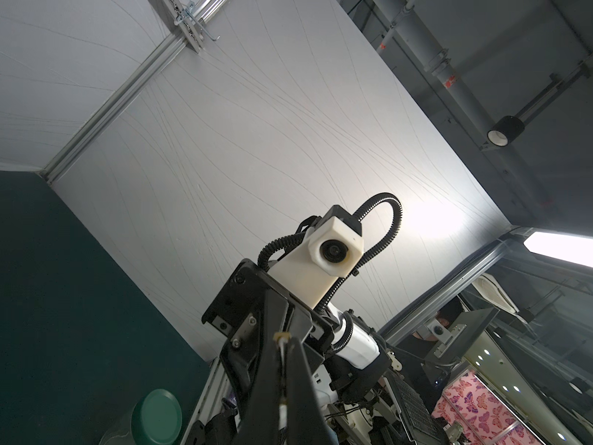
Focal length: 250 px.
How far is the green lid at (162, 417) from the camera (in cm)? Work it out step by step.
Physical size ≈ 8.2 cm
Endpoints: (131, 417), (181, 417)
Size in pixels = 181 − 131 = 50 px
Distance from the camera = focal length × physical size / size in pixels = 250 × 8.2 / 50 = 41.0 cm
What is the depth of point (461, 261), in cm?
74.3
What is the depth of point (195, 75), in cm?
73.3
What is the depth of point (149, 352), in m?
0.604
